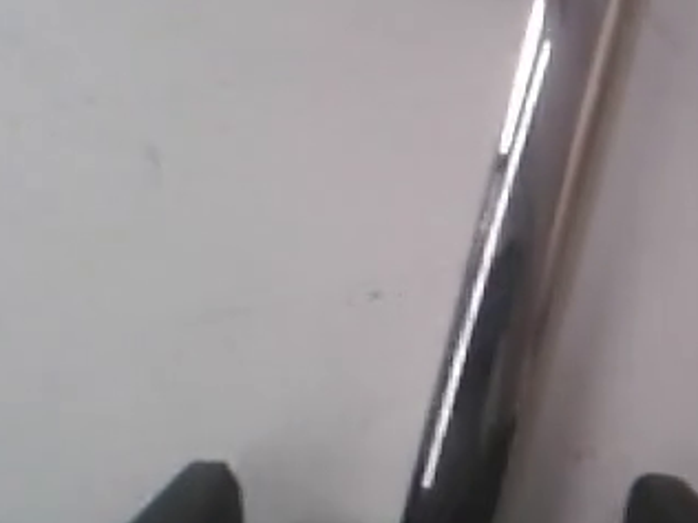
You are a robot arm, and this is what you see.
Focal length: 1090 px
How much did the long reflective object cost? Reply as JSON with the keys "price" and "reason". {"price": null, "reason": "The photo doesn't show what it cost."}
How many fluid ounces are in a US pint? 16 US fluid ounces
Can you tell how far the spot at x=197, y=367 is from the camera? 139 mm
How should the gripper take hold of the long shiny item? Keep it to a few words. Grip gently across its narrow width.
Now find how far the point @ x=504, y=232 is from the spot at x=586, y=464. 31 mm
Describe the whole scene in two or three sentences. A long, shiny, metallic-looking object runs from the top right down to the bottom edge, lying on a pale, slightly marked surface. Dark rounded tips, probably the gripper's fingers, poke in at the bottom left and bottom right. The picture is rather blurry, and the object continues out of view.
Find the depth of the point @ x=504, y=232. 135 mm
